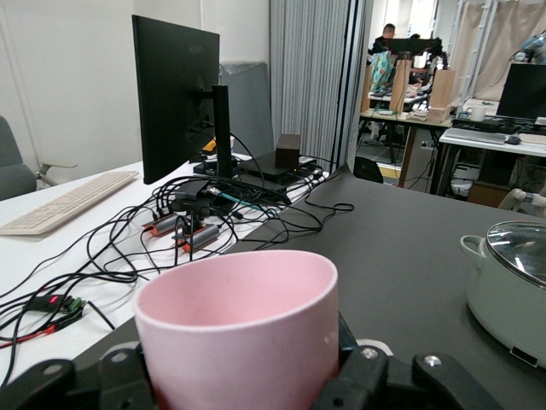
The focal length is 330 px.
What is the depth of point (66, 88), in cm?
196.6
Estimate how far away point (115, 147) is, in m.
2.322
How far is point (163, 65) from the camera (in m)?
0.678
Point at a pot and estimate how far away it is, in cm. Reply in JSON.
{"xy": [507, 290], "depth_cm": 48.3}
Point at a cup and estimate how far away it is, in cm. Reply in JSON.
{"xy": [237, 328], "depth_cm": 9.6}
